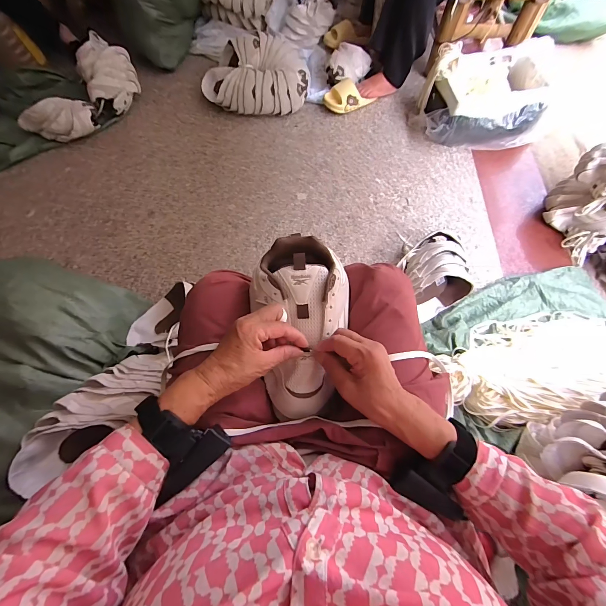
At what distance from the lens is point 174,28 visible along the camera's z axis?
4.244 ft

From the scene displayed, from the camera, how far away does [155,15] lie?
4.019 feet

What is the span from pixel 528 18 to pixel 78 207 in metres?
1.773

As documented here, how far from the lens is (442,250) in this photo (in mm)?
783

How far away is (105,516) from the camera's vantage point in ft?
0.819

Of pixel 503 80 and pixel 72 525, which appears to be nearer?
pixel 72 525

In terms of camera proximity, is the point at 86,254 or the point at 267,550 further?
the point at 86,254

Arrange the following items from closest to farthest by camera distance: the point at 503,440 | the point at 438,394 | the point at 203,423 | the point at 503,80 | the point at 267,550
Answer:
the point at 267,550
the point at 203,423
the point at 438,394
the point at 503,440
the point at 503,80

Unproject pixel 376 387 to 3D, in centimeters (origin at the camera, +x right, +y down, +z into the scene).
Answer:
(7.8, 8.9, 31.4)

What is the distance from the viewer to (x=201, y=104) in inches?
49.05

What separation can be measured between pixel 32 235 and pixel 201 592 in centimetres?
126.4

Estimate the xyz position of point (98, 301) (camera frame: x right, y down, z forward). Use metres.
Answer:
(-0.520, -0.004, 0.756)

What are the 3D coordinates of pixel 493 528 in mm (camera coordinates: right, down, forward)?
(184, 217, 286)

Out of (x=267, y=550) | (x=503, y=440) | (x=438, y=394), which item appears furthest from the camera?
(x=503, y=440)

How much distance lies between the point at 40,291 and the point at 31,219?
595mm

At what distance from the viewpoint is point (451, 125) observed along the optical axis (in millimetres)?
1055

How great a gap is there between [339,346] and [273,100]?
119.0 centimetres

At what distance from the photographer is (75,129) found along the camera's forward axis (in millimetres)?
1124

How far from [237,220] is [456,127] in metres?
0.846

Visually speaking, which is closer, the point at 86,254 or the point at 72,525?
the point at 72,525

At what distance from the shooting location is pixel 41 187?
1.106m

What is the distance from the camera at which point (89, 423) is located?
22.99 inches

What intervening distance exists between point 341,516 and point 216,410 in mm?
179
